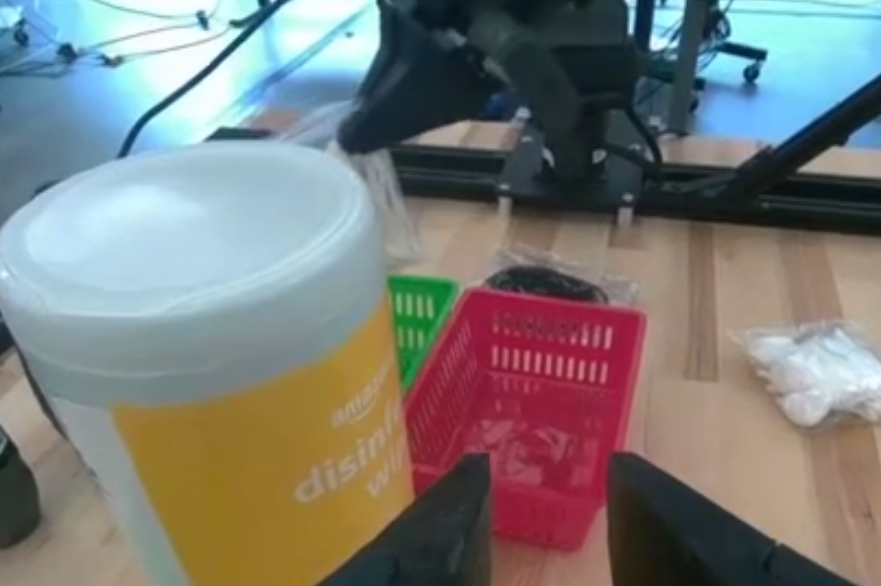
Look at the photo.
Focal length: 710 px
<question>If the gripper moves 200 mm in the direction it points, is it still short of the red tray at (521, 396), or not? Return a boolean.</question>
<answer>True</answer>
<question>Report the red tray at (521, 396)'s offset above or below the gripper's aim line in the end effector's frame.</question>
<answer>Down 123 mm</answer>
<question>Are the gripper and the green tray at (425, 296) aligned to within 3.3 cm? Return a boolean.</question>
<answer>False</answer>
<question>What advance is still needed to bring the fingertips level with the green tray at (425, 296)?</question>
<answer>Roughly 347 mm</answer>
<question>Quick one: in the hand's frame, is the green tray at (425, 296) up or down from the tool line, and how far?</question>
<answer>Down 61 mm</answer>
